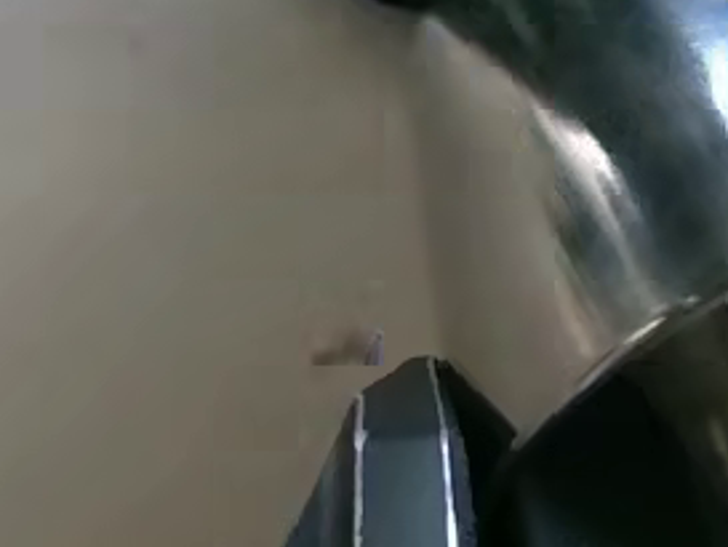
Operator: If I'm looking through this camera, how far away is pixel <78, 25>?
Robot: 18.1 cm.
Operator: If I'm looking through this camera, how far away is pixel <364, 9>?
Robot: 17.9 cm.
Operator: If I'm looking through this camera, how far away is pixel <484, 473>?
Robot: 7.3 cm.
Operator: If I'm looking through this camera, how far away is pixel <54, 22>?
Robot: 18.1 cm.
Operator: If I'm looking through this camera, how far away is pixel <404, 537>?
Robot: 6.4 cm.
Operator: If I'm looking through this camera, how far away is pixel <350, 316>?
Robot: 13.8 cm.
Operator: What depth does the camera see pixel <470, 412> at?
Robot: 7.7 cm.
